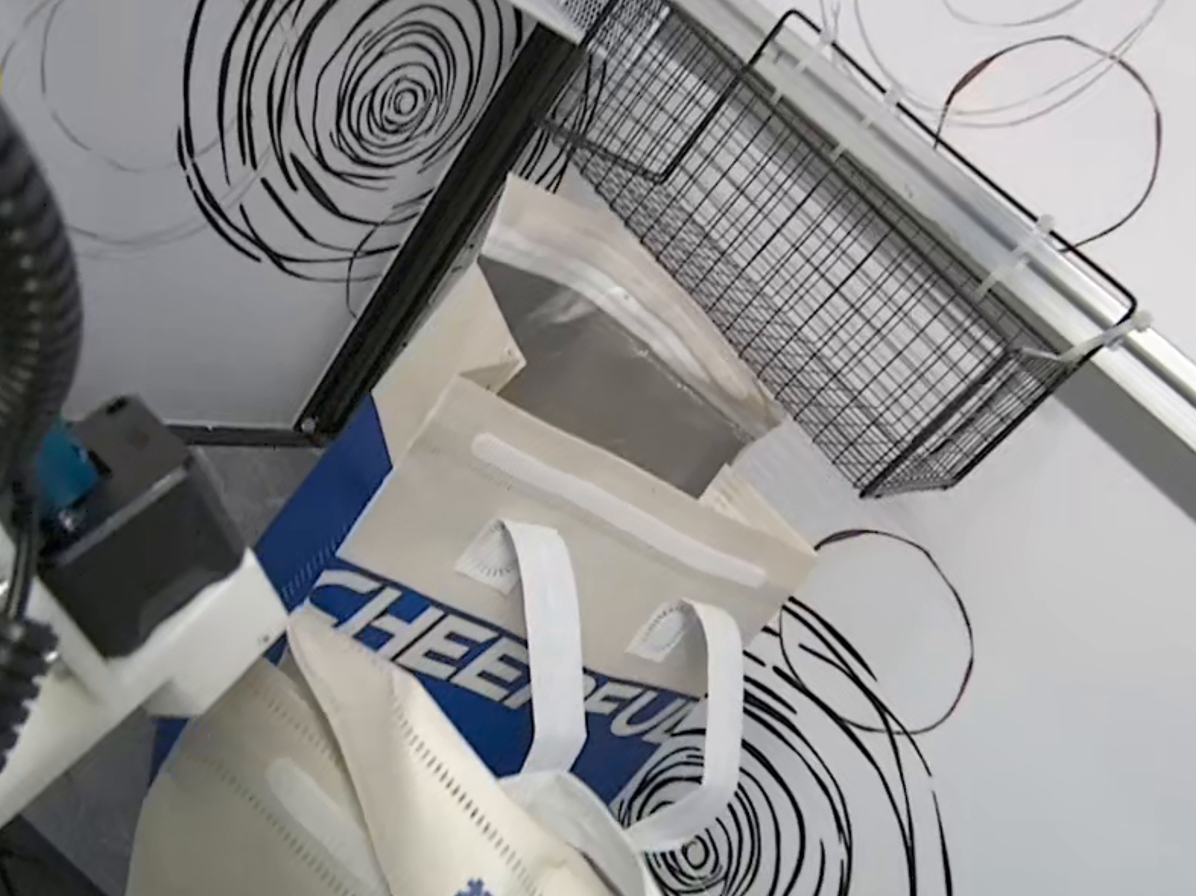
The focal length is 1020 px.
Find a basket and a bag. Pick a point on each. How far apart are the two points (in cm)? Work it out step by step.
Basket: pixel (904, 359), depth ≈ 57.6 cm
Bag: pixel (388, 541), depth ≈ 38.0 cm
Gap across the image ≈ 28.2 cm
Depth gap = 57.6 - 38.0 = 19.6 cm
Distance = √(gap across the image² + depth gap²) = √(28.2² + 19.6²) = 34.3 cm
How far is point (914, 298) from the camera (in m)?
0.57
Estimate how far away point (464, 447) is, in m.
0.36
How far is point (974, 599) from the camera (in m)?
0.60
